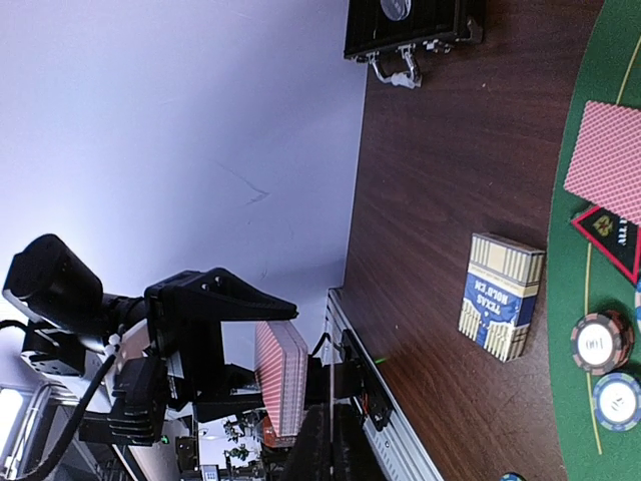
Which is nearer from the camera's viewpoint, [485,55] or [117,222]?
[485,55]

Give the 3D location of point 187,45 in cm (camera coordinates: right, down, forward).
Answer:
(-22.1, -30.9, 45.5)

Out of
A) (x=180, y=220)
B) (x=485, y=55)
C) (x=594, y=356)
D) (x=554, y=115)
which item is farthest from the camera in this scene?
(x=180, y=220)

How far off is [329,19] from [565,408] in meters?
0.608

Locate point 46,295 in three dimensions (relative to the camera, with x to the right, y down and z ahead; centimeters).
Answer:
(-19.0, 3.9, 17.5)

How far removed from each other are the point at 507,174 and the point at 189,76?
48.2 centimetres

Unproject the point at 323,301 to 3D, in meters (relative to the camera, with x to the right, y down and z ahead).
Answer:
(-0.005, 0.137, 0.734)

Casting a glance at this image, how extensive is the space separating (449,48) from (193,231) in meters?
0.507

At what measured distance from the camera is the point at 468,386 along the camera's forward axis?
0.297m

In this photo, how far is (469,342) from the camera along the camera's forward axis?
0.986 ft

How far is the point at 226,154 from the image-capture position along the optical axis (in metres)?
0.552

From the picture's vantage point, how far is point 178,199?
1.836 ft

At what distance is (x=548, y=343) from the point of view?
207 millimetres

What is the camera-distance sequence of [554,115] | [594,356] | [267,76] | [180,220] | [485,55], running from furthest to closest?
[180,220] → [267,76] → [485,55] → [554,115] → [594,356]

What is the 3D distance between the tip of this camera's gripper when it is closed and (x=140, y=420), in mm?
110

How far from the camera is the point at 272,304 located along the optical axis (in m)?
0.229

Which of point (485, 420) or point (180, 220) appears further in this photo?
point (180, 220)

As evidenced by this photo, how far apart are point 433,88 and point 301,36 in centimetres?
28.1

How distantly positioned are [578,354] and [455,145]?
0.225m

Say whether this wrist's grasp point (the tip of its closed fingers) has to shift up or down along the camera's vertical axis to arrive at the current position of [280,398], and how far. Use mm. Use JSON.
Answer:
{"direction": "down", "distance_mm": 37}

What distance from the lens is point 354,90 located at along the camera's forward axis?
55.6cm

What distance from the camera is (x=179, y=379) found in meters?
0.220

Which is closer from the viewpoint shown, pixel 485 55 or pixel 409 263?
pixel 485 55

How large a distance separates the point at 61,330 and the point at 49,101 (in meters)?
0.435

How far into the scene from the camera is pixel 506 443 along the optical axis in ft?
0.775

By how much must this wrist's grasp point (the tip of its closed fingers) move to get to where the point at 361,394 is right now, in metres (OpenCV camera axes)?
(0.058, 0.205, 0.432)

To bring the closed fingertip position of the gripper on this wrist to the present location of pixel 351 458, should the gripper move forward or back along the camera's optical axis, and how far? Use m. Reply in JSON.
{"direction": "back", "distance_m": 0.029}
